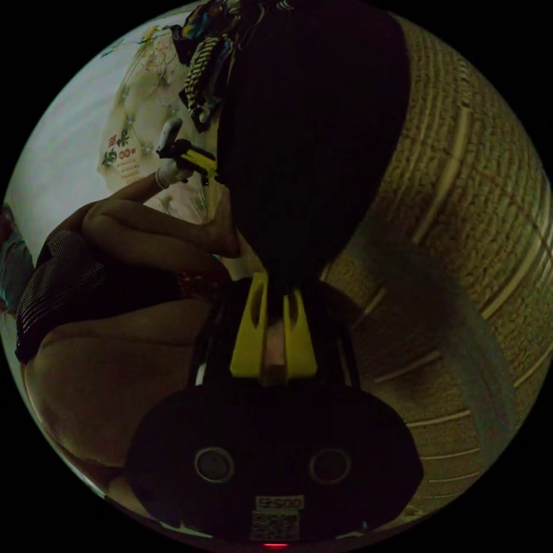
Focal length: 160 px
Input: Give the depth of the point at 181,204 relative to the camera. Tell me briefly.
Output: Roughly 104.6 cm.
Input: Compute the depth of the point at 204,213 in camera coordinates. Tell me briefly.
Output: Close to 120.3 cm.
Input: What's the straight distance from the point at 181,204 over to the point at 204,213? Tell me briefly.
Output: Around 21.5 cm, point to point.
